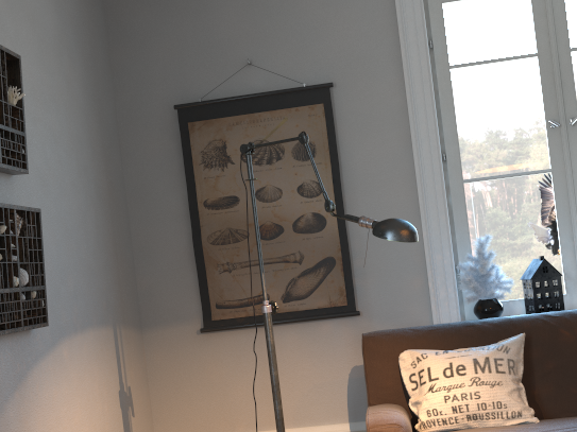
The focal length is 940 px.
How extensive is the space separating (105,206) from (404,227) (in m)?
1.77

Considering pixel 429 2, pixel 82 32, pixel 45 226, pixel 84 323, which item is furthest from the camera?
pixel 429 2

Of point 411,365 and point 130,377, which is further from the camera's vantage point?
point 130,377

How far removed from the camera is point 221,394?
4634 millimetres

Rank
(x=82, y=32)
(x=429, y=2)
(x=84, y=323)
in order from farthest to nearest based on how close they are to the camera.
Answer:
(x=429, y=2), (x=82, y=32), (x=84, y=323)

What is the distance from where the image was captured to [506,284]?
4.45 metres

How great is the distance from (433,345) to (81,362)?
57.1 inches

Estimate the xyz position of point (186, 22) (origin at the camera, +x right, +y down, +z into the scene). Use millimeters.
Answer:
(-508, -959, 4736)

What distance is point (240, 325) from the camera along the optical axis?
4.60 metres

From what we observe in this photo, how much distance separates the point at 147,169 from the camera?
473cm

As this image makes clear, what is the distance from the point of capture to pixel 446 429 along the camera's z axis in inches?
144

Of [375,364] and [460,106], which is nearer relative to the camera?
[375,364]

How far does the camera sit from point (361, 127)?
4.62 meters

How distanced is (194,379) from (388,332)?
1146 millimetres

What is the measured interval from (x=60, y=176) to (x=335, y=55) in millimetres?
1571

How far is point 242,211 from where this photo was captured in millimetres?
4624

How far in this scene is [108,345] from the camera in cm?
411

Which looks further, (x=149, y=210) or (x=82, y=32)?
(x=149, y=210)

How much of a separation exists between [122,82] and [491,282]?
2062 millimetres

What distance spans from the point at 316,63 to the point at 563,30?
3.88ft

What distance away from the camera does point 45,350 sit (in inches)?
132

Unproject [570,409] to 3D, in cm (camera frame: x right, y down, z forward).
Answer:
(114, 78, 381)

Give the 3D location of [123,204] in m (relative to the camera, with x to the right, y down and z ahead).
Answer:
(-0.82, -0.06, 4.66)
